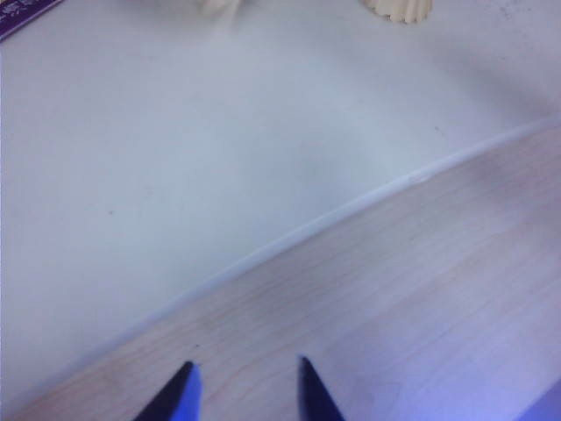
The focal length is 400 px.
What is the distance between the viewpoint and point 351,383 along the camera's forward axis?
9.59 inches

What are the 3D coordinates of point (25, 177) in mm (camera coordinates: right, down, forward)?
(-137, -18, 209)

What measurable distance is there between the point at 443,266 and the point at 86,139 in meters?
0.25

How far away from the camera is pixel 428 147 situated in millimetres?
266

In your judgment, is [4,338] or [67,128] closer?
[4,338]

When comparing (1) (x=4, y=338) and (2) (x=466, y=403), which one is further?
(2) (x=466, y=403)

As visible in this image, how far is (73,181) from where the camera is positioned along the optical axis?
212mm

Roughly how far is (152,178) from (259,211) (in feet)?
0.20

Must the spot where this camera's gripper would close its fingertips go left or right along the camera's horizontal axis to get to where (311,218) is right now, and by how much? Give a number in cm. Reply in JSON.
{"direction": "right", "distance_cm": 2.3}

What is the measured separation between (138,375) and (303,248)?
0.13 m

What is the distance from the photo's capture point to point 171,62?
264 mm

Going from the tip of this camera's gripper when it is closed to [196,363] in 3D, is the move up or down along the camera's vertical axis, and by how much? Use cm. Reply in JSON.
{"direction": "down", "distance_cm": 5.1}

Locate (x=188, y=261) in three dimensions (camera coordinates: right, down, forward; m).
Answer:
(-0.051, 0.025, 0.202)

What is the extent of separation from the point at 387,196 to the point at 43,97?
0.705ft

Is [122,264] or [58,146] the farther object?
[58,146]

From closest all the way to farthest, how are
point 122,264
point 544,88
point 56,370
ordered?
point 56,370 → point 122,264 → point 544,88

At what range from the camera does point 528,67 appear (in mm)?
325

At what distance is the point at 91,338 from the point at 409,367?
18.6cm

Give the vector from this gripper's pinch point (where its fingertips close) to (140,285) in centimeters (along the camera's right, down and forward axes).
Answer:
(-6.2, -0.2, 9.8)

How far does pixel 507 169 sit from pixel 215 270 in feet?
0.91

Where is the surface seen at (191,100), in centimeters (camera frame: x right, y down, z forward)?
(-6.1, -7.0, 25.2)

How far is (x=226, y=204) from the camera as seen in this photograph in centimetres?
22.1

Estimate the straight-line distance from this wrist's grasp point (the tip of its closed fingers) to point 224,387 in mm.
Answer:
153

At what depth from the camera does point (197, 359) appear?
0.773 feet

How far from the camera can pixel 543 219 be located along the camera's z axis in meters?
0.33

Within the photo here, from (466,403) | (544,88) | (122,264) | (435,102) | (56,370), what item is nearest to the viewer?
(56,370)

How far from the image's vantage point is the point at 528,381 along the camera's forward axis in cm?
26.2
